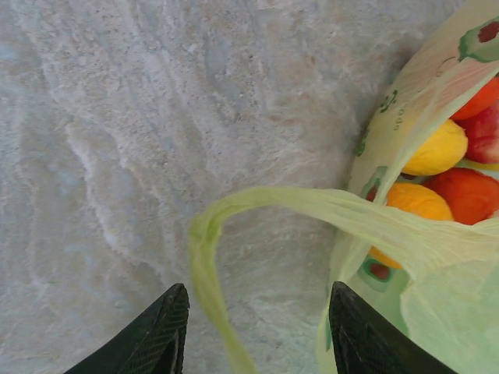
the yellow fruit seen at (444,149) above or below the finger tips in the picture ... above
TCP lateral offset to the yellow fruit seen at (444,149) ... right: 6.0 in
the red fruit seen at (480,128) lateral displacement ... right: 7.9 in
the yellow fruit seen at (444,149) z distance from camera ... 9.6 in
